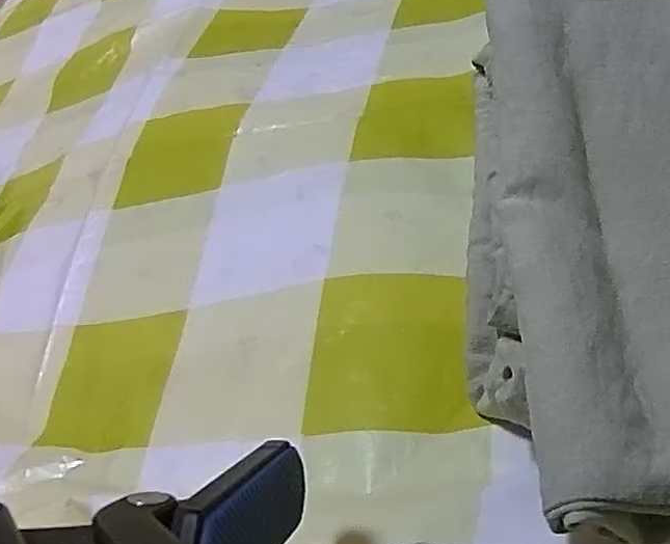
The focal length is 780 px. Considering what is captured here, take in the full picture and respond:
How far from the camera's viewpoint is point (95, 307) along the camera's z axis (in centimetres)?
29.7

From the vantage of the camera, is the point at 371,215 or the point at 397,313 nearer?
the point at 397,313

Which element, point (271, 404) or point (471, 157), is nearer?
point (271, 404)

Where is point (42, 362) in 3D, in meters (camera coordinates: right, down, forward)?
(-0.117, 0.035, 0.291)

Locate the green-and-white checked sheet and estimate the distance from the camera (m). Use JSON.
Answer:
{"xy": [272, 198], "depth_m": 0.293}

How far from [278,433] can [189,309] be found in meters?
0.070

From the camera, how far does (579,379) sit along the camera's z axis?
0.157 meters

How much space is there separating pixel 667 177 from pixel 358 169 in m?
0.119

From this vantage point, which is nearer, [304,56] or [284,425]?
[284,425]

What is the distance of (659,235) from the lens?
7.50 inches

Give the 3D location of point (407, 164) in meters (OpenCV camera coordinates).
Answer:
(0.026, -0.039, 0.280)

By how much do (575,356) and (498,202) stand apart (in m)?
0.055

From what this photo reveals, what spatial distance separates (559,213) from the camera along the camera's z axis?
19.3cm

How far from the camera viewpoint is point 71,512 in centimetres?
23.3

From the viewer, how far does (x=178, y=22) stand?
1.444ft

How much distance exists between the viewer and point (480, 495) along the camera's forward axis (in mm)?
185

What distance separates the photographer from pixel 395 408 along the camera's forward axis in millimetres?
212

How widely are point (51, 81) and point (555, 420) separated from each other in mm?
415
